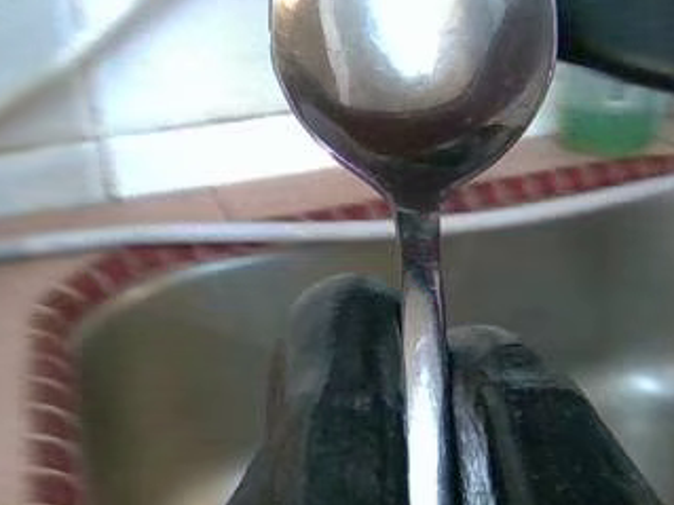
Measured from the camera, the point at (x=186, y=415) is 42.4cm away.
The estimated distance from the point at (x=417, y=372) to the point at (x=3, y=197) is 42.4cm.
The actual distance between the point at (x=186, y=415) and the point at (x=89, y=364) is close to 7.5cm.
The image puts the point at (x=89, y=364) at a depth of 36.4cm.
The camera's distance to the point at (x=307, y=89) comes out to 11.5cm.
The point at (x=9, y=381) is at a depth of 31.5cm.
